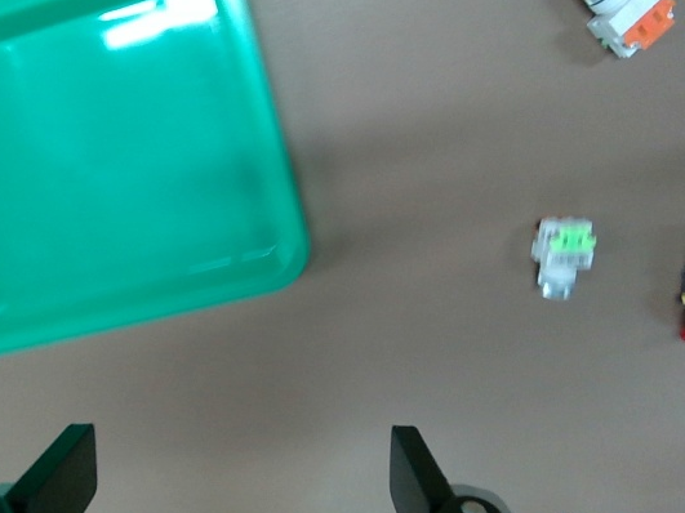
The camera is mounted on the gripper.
Q: Which one, up or down in the camera frame, makes the tool point straight at the orange block?
A: Up
Q: In the left-right direction, how far is the green tray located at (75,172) from the fingers in centimetres? Roughly is fine. Spell it out.
A: Sixteen centimetres left
Q: lateral delta fingertips to the orange block
Answer in centimetres. Roughly is fine. Spell it out.
A: Twenty-seven centimetres right
Q: Along the approach vector, what's the offset from the TCP to the green tray in centimetres? Roughly is fine. Spell it out.
A: Twenty-six centimetres
Q: To aim straight at the green tray, how far up or down in the gripper's frame should the gripper travel in centimetres? Roughly is fine. Spell it out.
A: Ten centimetres up
Q: Tell me how much farther the gripper must advance to line up with the orange block. Answer in centimetres. Roughly is fine. Spell it out.
A: Twenty centimetres
